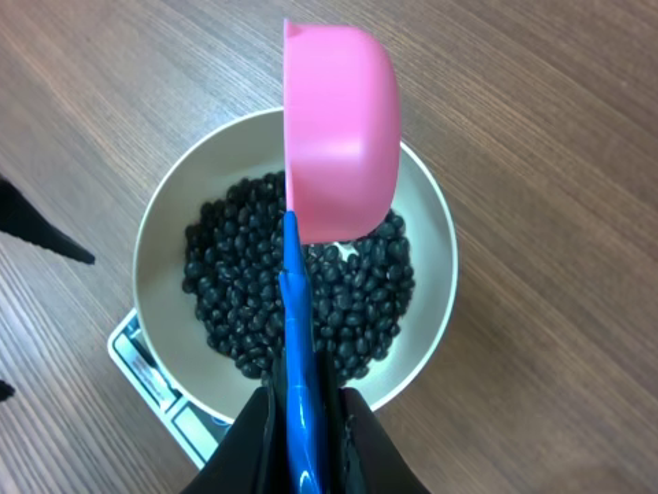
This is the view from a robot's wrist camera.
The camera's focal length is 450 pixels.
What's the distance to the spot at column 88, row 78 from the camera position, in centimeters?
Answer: 39.4
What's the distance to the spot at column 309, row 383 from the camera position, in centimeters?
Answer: 8.0
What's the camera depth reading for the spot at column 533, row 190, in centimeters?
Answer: 31.3
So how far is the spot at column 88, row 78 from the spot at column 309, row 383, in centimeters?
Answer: 42.1
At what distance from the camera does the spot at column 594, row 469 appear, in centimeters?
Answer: 27.4
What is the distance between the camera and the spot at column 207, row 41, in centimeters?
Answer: 38.2
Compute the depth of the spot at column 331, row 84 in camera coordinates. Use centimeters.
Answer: 13.0
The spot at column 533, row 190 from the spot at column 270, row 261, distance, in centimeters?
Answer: 18.8
